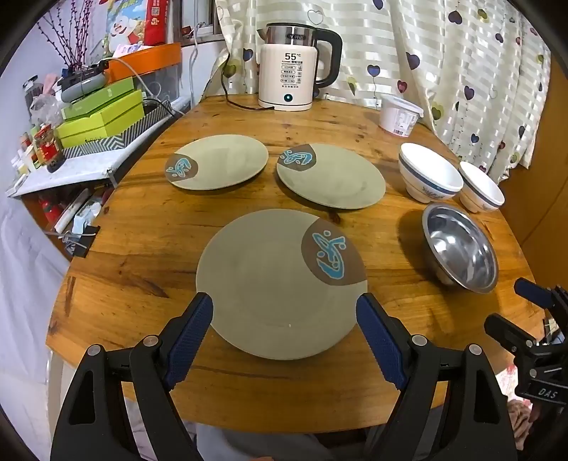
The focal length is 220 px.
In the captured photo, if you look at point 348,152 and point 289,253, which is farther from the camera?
point 348,152

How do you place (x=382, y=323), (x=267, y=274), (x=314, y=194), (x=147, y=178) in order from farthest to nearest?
1. (x=147, y=178)
2. (x=314, y=194)
3. (x=267, y=274)
4. (x=382, y=323)

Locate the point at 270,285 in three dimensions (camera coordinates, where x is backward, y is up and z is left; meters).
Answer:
(-0.186, -0.041, 0.010)

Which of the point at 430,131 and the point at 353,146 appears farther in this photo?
the point at 430,131

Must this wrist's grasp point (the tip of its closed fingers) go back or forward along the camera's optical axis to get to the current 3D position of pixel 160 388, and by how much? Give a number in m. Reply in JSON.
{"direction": "back", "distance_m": 0.085}

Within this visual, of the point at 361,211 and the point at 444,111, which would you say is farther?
the point at 444,111

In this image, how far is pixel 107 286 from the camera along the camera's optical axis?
17.2cm

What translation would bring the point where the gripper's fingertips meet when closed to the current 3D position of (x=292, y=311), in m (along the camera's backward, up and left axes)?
(-0.042, -0.026, -0.009)

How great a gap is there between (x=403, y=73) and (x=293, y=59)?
0.45 metres

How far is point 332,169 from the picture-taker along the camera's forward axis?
0.30m

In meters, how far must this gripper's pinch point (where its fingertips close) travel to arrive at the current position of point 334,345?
0.06

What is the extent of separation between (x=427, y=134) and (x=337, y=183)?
0.53 metres

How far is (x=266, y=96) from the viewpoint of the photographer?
0.46 meters

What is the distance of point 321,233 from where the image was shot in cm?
21.8

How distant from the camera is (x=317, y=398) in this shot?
0.429ft

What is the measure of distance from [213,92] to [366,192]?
615mm

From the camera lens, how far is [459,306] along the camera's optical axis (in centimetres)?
17.7

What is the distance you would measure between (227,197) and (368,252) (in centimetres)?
17.7

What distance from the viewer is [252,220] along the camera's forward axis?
221 mm

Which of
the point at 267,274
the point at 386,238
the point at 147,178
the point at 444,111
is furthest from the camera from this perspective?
the point at 444,111

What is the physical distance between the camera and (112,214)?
0.23m

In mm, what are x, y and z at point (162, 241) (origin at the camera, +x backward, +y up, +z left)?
(-213, -4, 130)

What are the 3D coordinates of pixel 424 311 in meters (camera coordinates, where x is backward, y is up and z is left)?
(-0.176, -0.074, -0.143)

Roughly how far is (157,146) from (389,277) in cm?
43.7

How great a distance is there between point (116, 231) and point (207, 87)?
529mm

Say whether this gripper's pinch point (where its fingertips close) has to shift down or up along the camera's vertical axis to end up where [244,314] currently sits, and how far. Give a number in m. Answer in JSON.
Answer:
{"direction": "down", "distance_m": 0.026}

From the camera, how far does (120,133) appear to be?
1.082 feet
